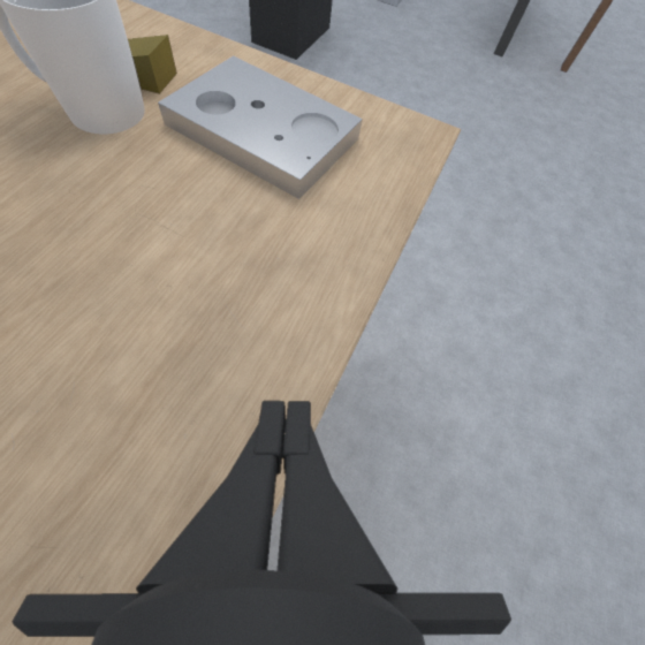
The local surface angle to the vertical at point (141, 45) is 74 deg.
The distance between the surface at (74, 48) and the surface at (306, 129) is 22 cm.
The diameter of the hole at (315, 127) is 5 cm.
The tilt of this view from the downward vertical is 28 deg.
